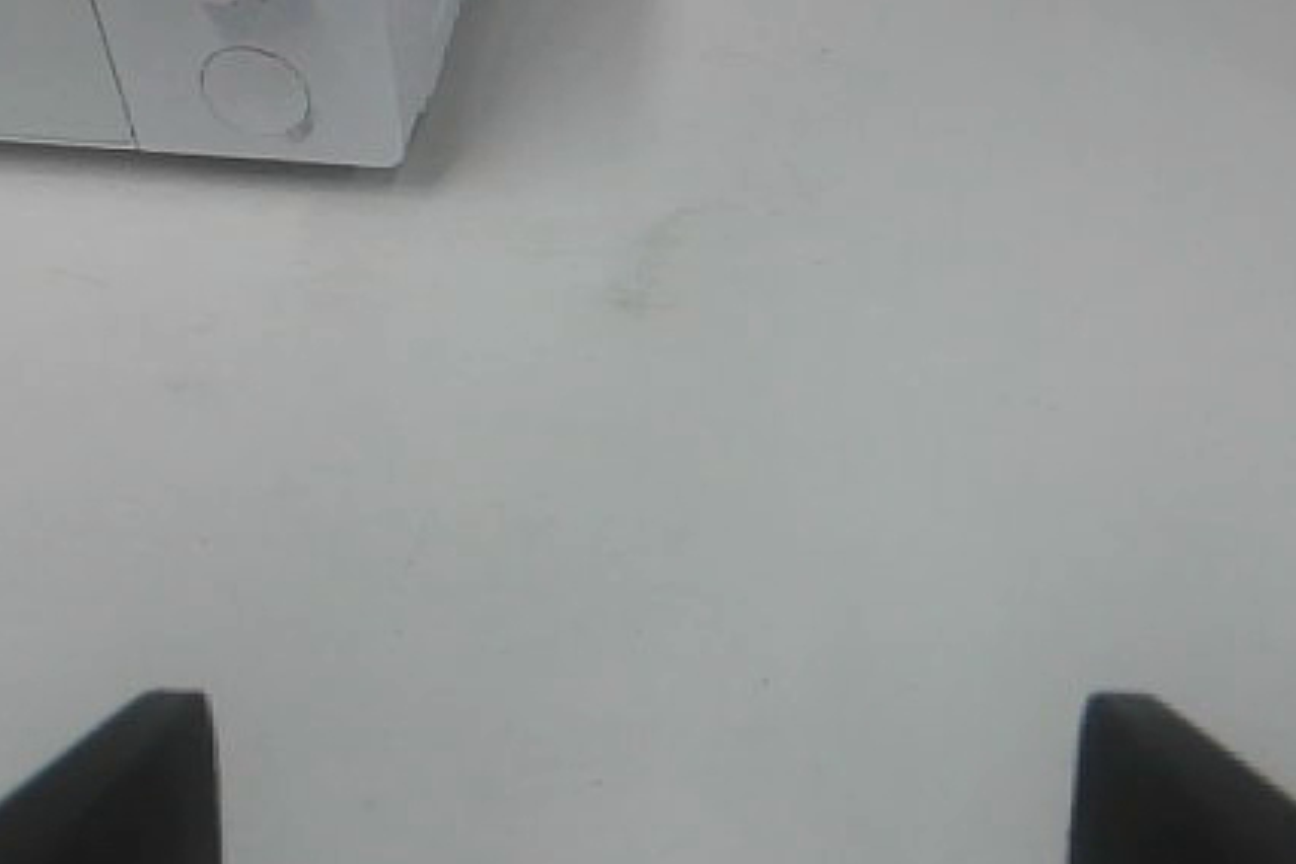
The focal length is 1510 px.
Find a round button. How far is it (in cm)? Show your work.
Location: (257, 92)
Edges: (202, 91), (308, 91)
Span in the image = 308 - 202 = 106 px
Actual span ~ 3.6 cm
Distance = focal length * actual span / span in the image = 1510 * 3.6 / 106 = 51.3 cm
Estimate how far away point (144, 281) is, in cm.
50.6
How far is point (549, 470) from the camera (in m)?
0.45
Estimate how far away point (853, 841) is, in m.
0.37
